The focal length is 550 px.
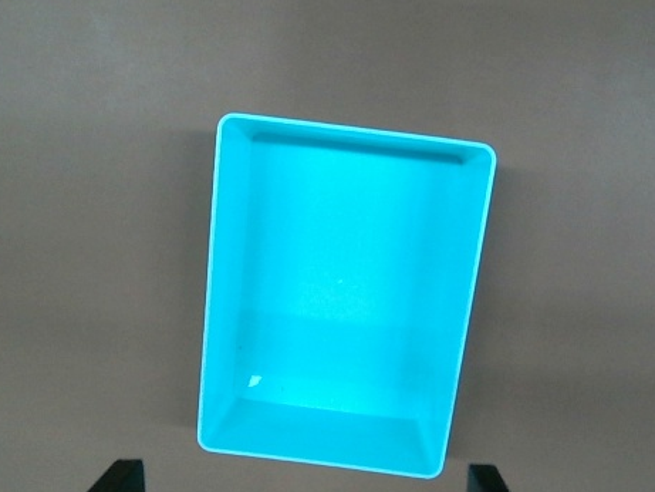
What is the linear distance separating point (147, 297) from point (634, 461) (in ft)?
1.911

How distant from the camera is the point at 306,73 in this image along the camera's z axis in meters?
0.565

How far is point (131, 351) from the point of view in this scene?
2.050 feet

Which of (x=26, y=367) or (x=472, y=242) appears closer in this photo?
(x=472, y=242)

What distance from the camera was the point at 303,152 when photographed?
57.4cm

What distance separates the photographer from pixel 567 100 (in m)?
0.550

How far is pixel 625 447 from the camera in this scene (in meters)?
0.599

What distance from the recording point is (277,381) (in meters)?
0.614

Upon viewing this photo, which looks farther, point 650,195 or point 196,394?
point 196,394

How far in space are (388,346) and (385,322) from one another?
0.091ft

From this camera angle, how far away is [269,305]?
60.0 cm

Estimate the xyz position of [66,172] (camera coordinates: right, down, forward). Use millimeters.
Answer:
(-278, -77, 599)

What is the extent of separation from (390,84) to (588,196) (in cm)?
23.6

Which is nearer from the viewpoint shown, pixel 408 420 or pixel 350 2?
pixel 350 2

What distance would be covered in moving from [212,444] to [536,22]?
51.7 cm

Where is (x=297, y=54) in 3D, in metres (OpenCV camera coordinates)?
(-0.029, -0.191, 0.563)

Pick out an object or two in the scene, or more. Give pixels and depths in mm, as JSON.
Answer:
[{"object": "empty bin", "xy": [344, 296], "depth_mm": 593}]

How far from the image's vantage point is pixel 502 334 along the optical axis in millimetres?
590
